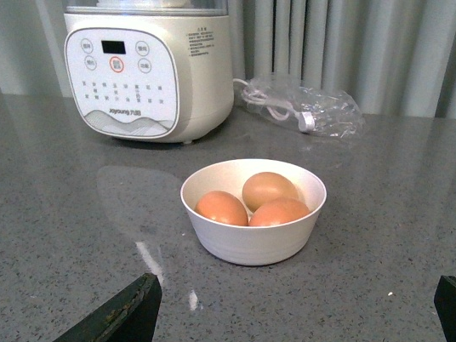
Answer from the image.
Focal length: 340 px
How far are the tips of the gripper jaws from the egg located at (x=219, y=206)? 6.8 inches.
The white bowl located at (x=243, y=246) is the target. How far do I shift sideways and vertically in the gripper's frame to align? 0.9 inches to the left, 3.0 inches down.
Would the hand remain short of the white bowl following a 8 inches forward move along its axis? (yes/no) No.
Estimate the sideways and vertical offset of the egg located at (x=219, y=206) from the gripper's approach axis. 1.7 inches to the left, 2.5 inches down.
